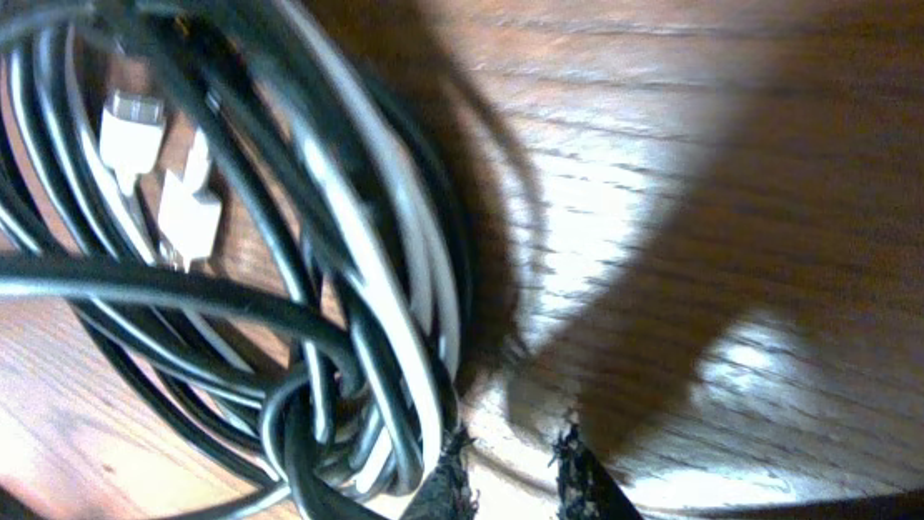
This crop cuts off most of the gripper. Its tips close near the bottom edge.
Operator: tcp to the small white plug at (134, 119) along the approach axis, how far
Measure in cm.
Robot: 4.5cm
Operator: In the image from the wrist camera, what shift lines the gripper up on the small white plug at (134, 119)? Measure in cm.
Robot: 7.6cm left, 5.9cm up
